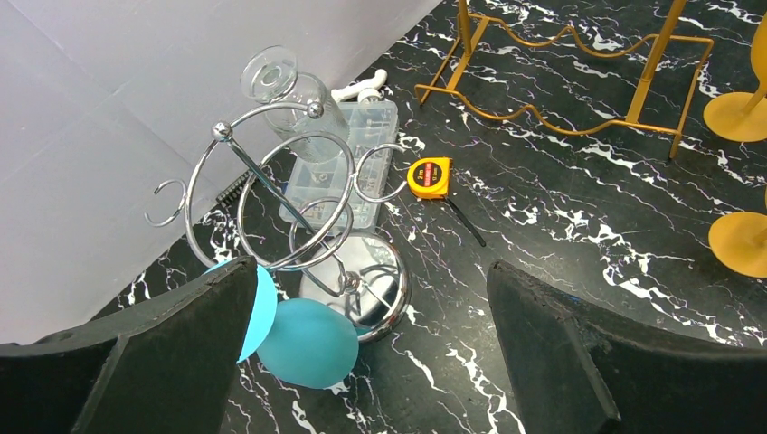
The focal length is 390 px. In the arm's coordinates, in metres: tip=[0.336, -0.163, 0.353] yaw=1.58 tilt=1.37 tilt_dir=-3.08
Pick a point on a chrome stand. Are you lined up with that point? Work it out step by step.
Chrome stand: at (360, 285)
Where the gripper would land, going straight down: (450, 373)
Error right in the image ≈ -0.102 m
Error up in the image ≈ 0.105 m
Image right, in the arm's axes = (cos(yaw), sin(yaw)) = (cos(1.58), sin(1.58)) = (-0.009, 1.000)
Image up, in the arm's axes = (-sin(yaw), cos(yaw)) = (-1.000, -0.009)
Move = error right * image right + error up * image up = -0.102 * (-0.009, 1.000) + 0.105 * (-1.000, -0.009) = (-0.104, -0.103) m
Target = tip + move = (0.336, -0.163) + (-0.104, -0.103) = (0.232, -0.266) m
Distance to move = sqrt((-0.104)^2 + (-0.103)^2) = 0.146 m
Lined up (within 0.02 m)? 0.146 >= 0.02, so no
